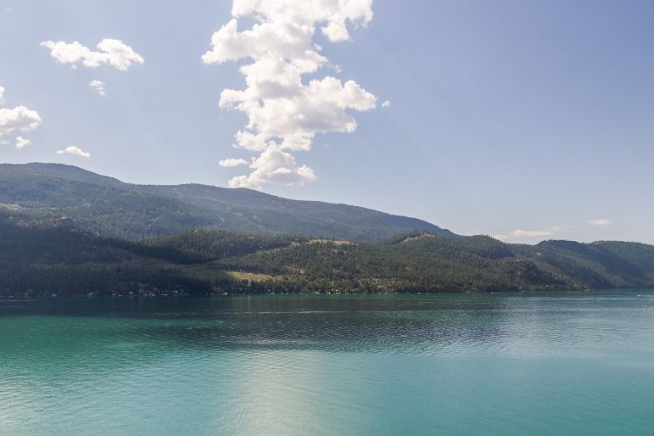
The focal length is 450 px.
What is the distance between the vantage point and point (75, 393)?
43192 mm

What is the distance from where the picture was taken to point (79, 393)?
43.3m

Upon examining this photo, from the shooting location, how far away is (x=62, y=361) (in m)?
58.6

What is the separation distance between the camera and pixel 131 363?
2325 inches

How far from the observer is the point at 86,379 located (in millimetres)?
49060

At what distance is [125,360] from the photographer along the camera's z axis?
60.7m

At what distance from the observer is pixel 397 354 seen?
6970 centimetres

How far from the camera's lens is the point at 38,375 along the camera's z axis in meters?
50.2

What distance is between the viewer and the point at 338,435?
34.0 metres
